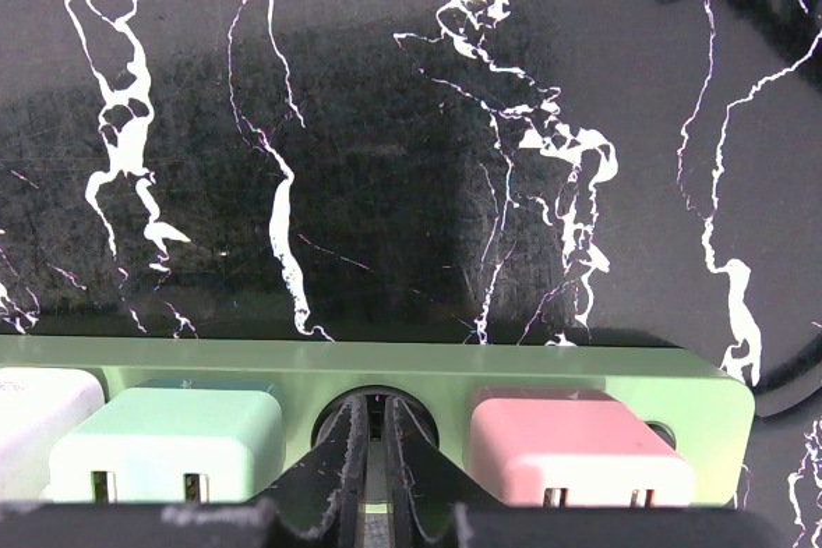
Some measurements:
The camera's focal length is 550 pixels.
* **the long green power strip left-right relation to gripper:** Right
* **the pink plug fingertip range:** 5 cm
